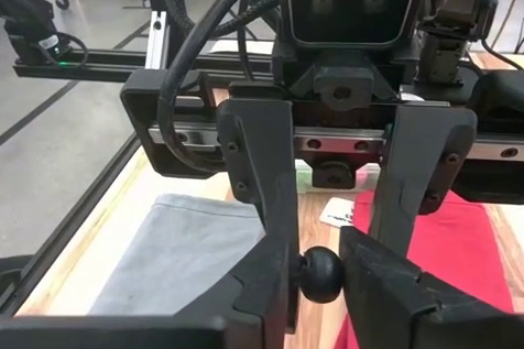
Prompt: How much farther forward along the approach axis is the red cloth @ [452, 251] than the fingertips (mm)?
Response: 154 mm

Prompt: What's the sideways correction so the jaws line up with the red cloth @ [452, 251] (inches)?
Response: right 5.1 in

